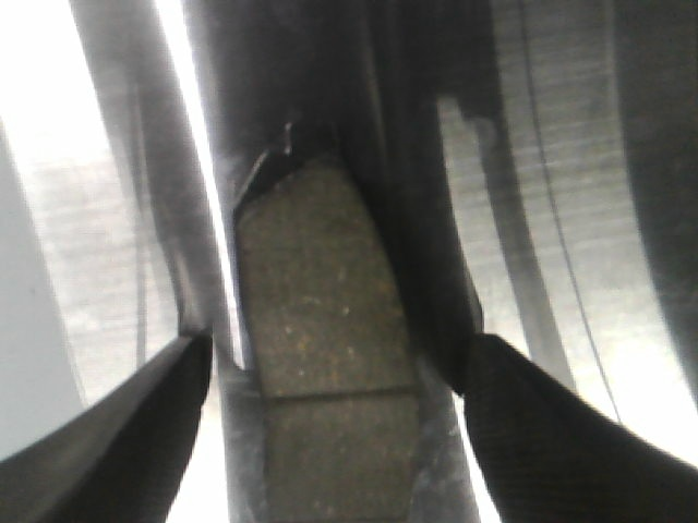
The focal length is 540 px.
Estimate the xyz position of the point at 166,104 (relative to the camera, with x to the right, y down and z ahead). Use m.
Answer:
(-0.036, -0.028, 0.114)

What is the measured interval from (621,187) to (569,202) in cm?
1.2

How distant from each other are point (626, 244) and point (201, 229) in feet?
0.32

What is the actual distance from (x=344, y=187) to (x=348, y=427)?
2.11 inches

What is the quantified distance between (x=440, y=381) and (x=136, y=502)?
74 millimetres

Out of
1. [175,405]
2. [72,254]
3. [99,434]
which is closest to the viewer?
[99,434]

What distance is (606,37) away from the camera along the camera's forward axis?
115 millimetres

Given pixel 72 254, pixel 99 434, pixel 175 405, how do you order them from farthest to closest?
pixel 72 254
pixel 175 405
pixel 99 434

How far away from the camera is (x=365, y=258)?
11.4cm

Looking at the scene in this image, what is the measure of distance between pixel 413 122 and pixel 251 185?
0.04 metres

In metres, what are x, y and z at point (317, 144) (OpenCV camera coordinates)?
(-0.004, -0.020, 0.115)

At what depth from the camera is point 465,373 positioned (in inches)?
4.94

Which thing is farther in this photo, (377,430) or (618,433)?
(377,430)

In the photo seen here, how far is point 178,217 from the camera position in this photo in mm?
120

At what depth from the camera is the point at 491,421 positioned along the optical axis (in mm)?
105

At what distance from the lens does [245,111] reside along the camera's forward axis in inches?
4.54

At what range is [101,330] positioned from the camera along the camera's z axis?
0.12 metres

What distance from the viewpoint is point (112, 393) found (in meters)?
0.09

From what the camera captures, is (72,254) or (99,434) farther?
(72,254)

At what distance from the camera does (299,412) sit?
12.1 cm

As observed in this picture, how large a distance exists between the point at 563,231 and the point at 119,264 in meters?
0.10

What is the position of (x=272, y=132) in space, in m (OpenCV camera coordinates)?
(-0.014, -0.023, 0.116)

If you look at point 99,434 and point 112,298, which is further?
point 112,298
